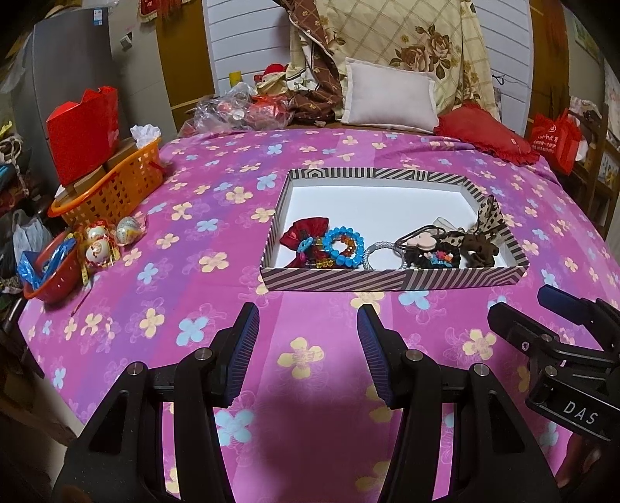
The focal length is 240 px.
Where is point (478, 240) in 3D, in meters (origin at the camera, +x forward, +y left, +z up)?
(0.251, -0.222, 0.017)

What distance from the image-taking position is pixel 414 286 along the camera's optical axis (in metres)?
0.233

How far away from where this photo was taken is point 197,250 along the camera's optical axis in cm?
31.6

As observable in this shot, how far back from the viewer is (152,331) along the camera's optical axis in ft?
0.735

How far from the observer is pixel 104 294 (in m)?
0.265

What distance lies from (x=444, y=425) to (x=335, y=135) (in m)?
0.689

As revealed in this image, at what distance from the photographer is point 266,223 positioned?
34.7 cm

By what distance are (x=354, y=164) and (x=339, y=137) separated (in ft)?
0.674

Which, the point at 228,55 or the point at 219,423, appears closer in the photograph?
the point at 219,423

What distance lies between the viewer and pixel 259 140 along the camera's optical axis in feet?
2.146

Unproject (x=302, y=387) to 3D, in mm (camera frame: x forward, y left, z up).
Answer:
(181, 4, -114)

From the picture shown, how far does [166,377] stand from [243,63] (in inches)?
52.82

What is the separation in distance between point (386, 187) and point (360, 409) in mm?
348

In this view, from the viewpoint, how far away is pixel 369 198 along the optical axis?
14.56 inches

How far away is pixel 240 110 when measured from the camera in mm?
840

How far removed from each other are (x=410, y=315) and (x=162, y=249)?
1.161 ft

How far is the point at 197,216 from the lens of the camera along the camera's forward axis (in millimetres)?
380

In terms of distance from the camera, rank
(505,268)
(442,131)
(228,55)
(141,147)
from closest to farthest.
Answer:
(505,268) < (141,147) < (442,131) < (228,55)

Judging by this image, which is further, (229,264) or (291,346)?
(229,264)

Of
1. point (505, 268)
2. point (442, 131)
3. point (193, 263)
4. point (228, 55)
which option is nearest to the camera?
point (505, 268)

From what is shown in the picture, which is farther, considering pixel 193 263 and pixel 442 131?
pixel 442 131

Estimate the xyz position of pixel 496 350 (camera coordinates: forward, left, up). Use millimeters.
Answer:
(173, -196, -101)

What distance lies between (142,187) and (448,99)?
1207 millimetres
